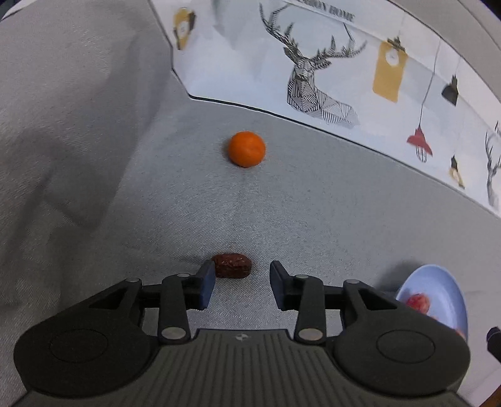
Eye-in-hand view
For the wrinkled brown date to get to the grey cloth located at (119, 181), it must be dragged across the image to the left.
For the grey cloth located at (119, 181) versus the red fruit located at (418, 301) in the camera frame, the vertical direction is up.
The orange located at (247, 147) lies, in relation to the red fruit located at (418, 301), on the left side of it in the image.
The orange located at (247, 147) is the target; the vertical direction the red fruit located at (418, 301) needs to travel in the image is up.
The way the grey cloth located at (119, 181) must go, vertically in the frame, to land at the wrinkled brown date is down.
